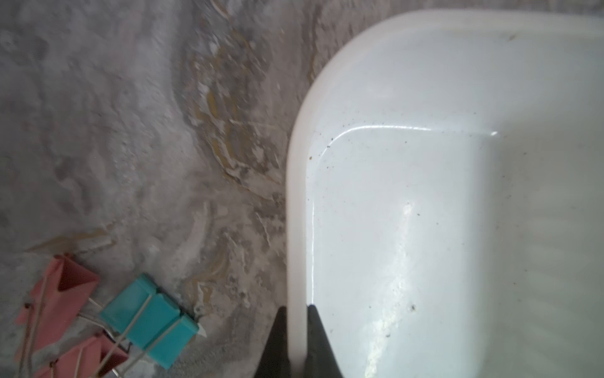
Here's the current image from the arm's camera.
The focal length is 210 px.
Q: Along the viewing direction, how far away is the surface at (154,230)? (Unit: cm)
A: 12.9 centimetres.
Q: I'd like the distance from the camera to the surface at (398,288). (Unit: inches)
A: 5.4 inches.
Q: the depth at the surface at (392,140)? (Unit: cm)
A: Approximately 12.7 centimetres.
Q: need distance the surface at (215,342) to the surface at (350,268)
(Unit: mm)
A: Close to 108 millimetres.
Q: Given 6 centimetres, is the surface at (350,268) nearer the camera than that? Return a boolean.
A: false
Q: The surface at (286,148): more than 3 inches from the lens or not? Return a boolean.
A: true
